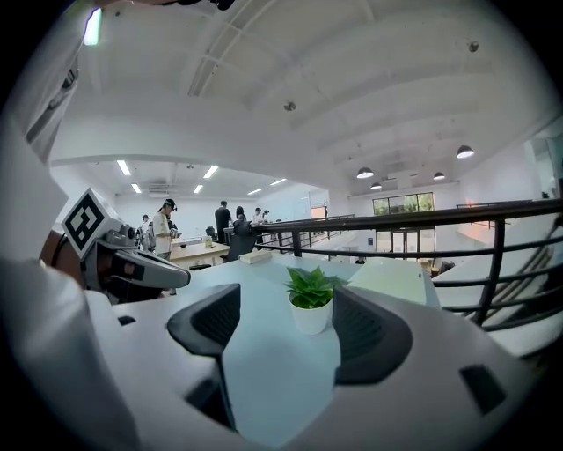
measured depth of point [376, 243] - 6.15 m.
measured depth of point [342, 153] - 4.47 m.
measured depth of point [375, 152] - 4.16 m.
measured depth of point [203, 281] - 0.63 m.
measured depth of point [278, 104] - 2.37 m.
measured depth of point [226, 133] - 2.08 m.
